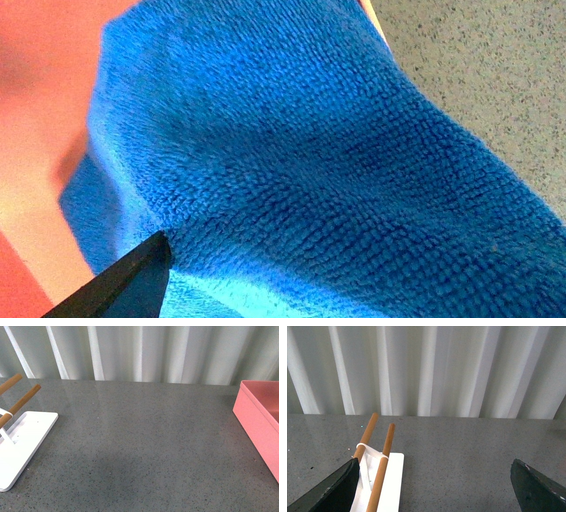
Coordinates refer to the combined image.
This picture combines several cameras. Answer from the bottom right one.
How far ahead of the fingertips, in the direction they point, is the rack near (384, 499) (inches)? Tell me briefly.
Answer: About 7.4 inches.
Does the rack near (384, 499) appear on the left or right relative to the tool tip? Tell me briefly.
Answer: That's left.
